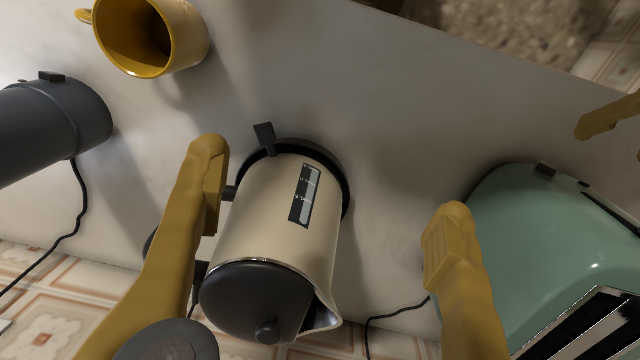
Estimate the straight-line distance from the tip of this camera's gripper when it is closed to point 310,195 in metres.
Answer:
0.18

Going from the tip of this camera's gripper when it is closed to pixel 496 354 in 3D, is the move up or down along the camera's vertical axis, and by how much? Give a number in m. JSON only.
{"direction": "down", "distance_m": 0.040}

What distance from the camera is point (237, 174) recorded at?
1.354 feet

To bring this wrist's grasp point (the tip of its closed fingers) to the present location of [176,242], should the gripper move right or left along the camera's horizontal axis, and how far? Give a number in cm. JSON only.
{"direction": "left", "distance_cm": 4.4}

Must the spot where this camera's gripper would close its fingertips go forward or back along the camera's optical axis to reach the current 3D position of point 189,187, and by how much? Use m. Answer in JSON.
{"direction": "back", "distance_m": 0.041}

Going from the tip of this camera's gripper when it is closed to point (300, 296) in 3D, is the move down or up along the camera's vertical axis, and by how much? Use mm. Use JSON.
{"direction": "down", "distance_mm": 96}

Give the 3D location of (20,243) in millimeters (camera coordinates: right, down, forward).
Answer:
(-607, 129, 555)

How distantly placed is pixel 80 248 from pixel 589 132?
82.6 centimetres

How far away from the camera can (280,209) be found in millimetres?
286

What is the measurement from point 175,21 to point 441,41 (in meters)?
0.29

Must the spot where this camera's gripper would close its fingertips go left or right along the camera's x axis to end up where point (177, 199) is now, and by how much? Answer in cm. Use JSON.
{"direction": "left", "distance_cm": 5.1}

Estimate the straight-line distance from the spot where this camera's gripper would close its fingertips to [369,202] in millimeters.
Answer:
325

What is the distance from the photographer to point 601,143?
1.240ft

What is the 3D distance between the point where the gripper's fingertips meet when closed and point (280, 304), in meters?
0.15

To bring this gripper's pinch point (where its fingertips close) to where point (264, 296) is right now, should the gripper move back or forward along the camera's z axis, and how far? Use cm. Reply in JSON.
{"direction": "forward", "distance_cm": 10.3}

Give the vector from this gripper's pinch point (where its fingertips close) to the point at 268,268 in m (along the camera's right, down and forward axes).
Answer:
(-0.049, 0.068, 0.094)

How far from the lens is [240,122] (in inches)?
15.59

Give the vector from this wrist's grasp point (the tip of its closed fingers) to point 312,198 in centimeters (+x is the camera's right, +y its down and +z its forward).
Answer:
(-1.5, 1.6, 18.2)

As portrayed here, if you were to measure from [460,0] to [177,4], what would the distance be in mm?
1116

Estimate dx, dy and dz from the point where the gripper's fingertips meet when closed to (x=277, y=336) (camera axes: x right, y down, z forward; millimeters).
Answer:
(-43, 129, 100)
